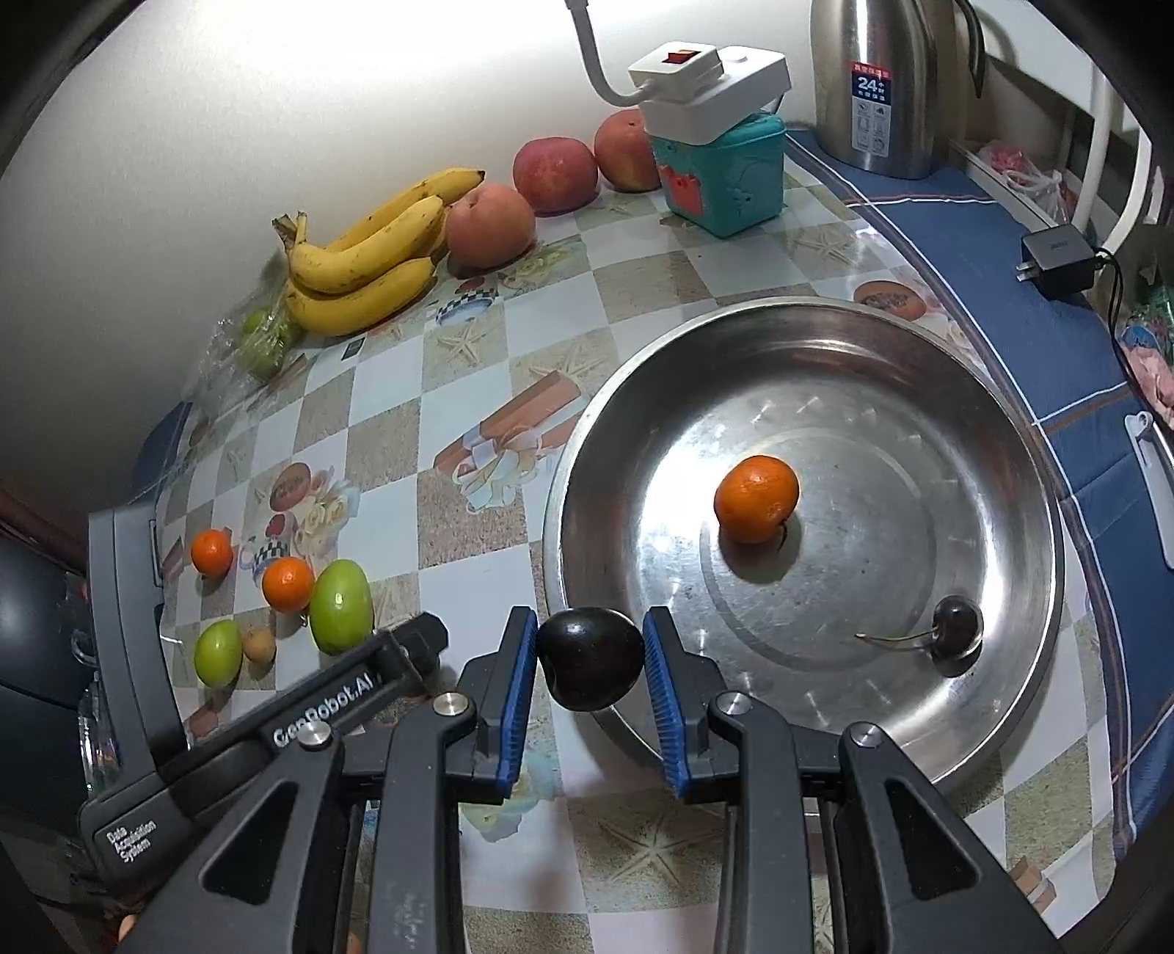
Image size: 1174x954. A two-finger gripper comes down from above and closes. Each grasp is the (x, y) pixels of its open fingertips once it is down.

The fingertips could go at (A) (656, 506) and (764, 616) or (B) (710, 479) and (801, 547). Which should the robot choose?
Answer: B

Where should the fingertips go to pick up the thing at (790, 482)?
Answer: [[692, 500], [814, 525]]

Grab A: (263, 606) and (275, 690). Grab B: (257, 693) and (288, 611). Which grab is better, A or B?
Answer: A

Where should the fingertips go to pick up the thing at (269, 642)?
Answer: [[264, 681], [271, 615]]

